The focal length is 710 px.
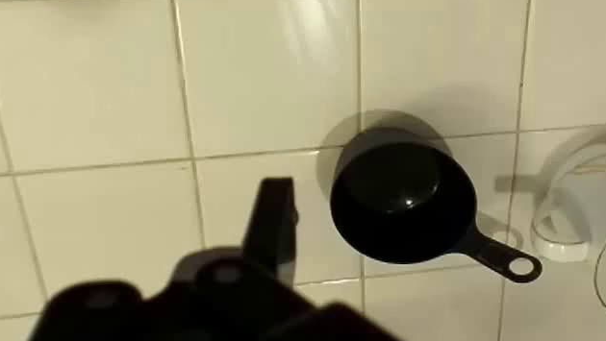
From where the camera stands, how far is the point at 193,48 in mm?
431

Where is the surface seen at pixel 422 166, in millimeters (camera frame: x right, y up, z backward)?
(79, 3, -462)

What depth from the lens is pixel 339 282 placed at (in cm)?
52.9

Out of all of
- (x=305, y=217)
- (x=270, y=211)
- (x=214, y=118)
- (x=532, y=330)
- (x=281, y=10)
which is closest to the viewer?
(x=270, y=211)

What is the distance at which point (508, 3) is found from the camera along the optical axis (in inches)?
16.92

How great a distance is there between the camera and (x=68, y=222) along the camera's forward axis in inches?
19.09

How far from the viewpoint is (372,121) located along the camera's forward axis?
1.526 ft

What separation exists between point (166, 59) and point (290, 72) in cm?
7.6

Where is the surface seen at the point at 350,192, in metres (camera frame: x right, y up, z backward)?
(0.031, -0.014, -0.458)

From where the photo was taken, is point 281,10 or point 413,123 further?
point 413,123

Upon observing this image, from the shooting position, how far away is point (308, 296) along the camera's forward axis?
1.751 ft

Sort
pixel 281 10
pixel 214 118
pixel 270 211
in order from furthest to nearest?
pixel 214 118 → pixel 281 10 → pixel 270 211

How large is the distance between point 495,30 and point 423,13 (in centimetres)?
5.0

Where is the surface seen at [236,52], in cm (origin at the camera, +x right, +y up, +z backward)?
(-4.1, 7.3, -43.4)

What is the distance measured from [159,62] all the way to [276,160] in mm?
100

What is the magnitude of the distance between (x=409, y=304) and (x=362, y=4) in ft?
0.797

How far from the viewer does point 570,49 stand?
1.472 ft

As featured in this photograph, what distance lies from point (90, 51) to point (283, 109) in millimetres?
121

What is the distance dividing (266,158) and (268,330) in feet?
1.230

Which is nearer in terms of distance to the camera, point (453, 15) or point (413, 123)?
point (453, 15)

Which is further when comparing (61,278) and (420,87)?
(61,278)

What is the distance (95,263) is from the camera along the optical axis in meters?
0.503

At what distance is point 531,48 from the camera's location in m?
0.447
